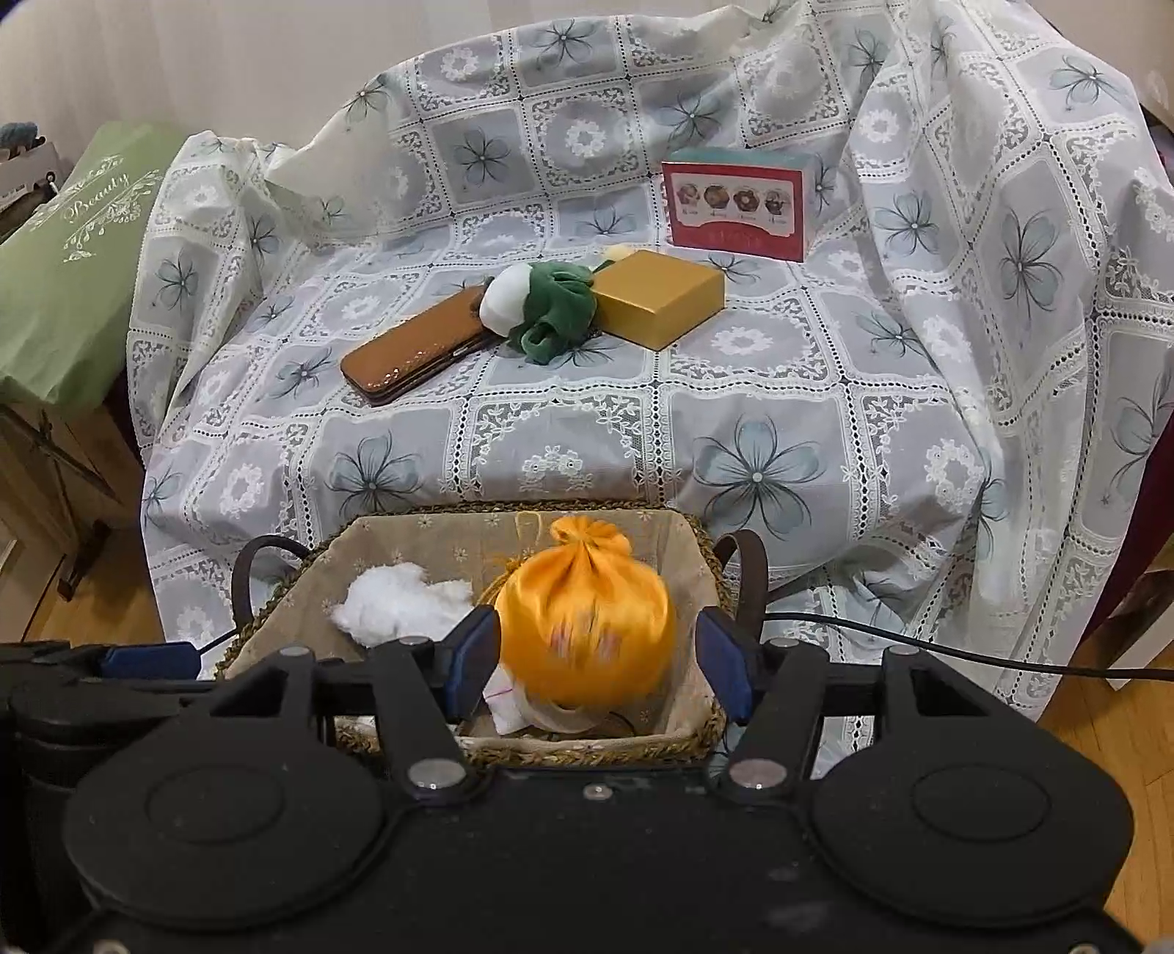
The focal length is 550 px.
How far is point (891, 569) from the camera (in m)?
0.31
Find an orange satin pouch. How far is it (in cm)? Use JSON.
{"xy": [584, 624], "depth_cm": 21.6}
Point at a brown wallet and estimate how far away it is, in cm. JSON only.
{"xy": [415, 346], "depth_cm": 39.6}
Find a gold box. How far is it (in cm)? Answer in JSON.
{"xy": [661, 294], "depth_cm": 37.7}
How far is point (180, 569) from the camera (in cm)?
37.3
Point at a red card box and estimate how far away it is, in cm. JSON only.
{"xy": [738, 206], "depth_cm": 45.5}
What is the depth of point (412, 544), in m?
0.35
